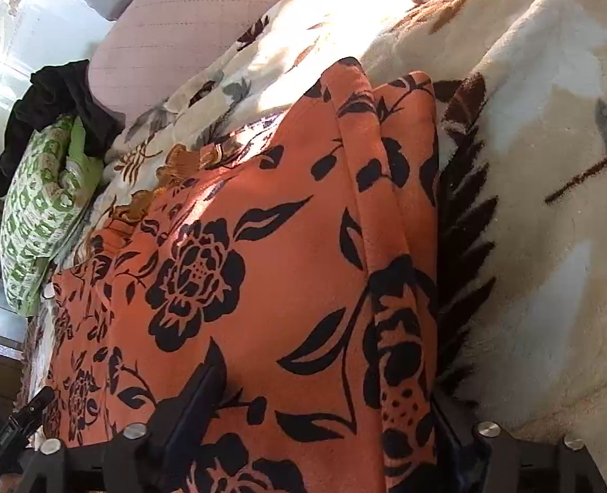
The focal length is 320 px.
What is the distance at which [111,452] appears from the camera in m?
0.06

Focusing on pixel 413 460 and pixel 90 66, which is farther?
pixel 90 66

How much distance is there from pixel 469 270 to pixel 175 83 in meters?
0.45

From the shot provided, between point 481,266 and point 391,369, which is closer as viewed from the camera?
point 391,369

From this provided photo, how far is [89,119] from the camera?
0.43 metres

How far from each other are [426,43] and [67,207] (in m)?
0.54

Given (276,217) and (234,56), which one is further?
(234,56)

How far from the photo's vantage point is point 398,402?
74 mm

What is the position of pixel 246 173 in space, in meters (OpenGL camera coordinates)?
(-0.028, 0.036, -0.152)

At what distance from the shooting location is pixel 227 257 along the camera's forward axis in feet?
0.43

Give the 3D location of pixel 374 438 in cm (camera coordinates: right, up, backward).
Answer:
(2.0, -5.3, -7.4)

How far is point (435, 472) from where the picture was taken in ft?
0.21

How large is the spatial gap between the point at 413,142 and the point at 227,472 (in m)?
0.14

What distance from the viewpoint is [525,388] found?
81 mm

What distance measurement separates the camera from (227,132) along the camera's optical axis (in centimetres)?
26.9

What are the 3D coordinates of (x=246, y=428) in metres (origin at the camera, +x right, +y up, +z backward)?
(-0.020, -0.063, -0.096)

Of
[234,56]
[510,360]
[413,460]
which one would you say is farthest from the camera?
[234,56]

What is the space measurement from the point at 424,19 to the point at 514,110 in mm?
115

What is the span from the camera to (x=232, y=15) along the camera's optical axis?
0.32 meters

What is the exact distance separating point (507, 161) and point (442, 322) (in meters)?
0.08

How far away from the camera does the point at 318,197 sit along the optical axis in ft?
0.39

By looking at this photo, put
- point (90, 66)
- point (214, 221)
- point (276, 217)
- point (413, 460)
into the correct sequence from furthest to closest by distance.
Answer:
1. point (90, 66)
2. point (214, 221)
3. point (276, 217)
4. point (413, 460)

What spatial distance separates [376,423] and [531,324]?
2.59 inches
